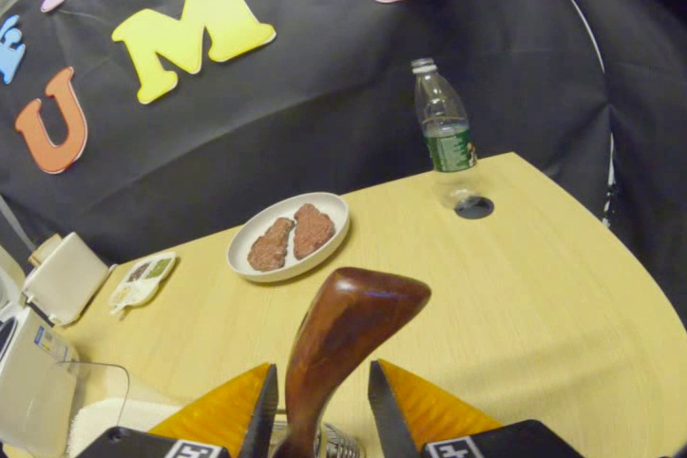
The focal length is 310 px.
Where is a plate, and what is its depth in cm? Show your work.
Position in the image: (329, 204)
Edges: (228, 262), (348, 214)
Apparent size = sqrt((348 - 228)**2 + (262 - 214)**2) = 129 px
Physical size ~ 20.4 cm
Distance = focal length * physical size / apparent size = 310 * 20.4 / 129 = 49.0 cm
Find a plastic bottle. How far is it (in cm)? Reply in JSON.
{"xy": [439, 104], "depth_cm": 30.2}
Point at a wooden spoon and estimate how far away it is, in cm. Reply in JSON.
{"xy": [337, 320], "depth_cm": 8.6}
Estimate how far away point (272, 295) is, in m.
0.387
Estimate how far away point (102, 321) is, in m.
0.508
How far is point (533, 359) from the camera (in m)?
0.177
